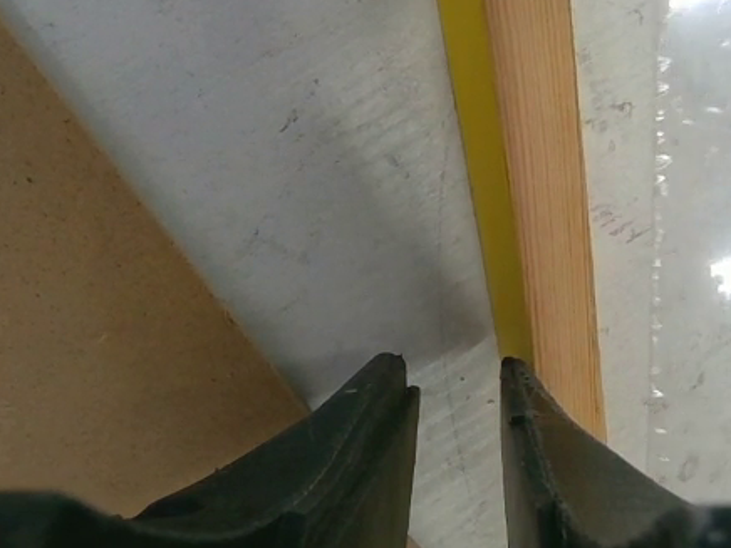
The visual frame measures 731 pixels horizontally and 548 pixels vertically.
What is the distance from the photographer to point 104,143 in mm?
122

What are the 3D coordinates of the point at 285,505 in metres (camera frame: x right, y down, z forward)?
(-0.008, 0.024, 0.076)

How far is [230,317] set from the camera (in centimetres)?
14.0

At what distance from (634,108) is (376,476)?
0.092 metres

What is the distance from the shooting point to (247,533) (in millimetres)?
58

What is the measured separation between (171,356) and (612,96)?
9.8 centimetres

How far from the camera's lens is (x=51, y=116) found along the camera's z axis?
116mm

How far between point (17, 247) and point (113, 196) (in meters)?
0.016

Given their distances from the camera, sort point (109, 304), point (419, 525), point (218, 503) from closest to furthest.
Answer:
point (218, 503) → point (109, 304) → point (419, 525)

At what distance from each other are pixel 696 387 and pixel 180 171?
0.467 ft

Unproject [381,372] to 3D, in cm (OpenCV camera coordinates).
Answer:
(0.3, 1.7, 12.9)

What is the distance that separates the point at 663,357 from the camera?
17.7 centimetres

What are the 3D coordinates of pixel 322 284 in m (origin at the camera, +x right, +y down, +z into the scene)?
(-0.008, 0.002, 0.143)

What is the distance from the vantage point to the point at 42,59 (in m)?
0.116

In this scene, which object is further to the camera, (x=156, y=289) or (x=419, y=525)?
(x=419, y=525)

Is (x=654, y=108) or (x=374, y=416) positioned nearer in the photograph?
(x=374, y=416)

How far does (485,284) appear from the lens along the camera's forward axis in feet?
0.500

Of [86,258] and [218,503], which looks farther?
[86,258]

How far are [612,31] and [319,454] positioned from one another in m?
0.097

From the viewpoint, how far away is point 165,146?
0.409ft

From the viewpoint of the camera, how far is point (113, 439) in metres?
0.142

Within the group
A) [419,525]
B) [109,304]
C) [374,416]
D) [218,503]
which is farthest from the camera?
[419,525]
